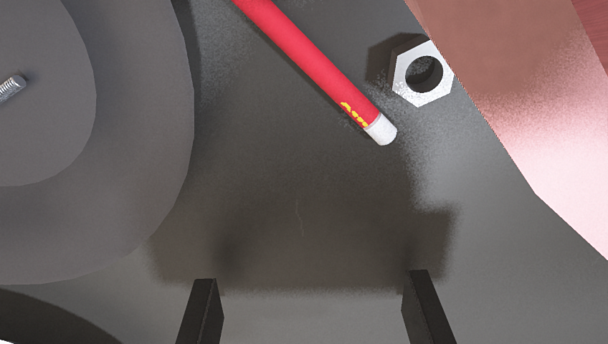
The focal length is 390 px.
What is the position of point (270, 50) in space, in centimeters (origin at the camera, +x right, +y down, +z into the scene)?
(-1.0, -3.5, 11.1)

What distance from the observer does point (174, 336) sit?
0.567 feet

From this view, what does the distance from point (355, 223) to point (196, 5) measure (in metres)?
0.087

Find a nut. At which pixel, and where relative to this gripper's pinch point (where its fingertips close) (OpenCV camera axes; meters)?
(424, 88), offset (0.031, -0.070, -0.037)

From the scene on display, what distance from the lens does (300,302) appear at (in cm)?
16.1

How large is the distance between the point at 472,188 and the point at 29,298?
0.182 metres

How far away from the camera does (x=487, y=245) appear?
0.473 feet

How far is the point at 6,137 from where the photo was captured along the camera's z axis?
12.2 centimetres

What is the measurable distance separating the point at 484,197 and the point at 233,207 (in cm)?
8.8

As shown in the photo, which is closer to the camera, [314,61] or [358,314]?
[314,61]

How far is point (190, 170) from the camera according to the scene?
0.430ft

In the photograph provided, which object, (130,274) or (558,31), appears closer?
(558,31)

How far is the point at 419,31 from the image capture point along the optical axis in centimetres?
10.8

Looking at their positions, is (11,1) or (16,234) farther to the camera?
(16,234)

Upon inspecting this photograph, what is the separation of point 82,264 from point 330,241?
0.086 meters

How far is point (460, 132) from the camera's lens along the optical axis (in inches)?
4.81

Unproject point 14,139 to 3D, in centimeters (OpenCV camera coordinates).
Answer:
(-9.1, -1.0, 12.2)

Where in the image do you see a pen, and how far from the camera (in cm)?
[318, 67], 10.6 cm

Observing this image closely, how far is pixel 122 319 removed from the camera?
6.63 inches
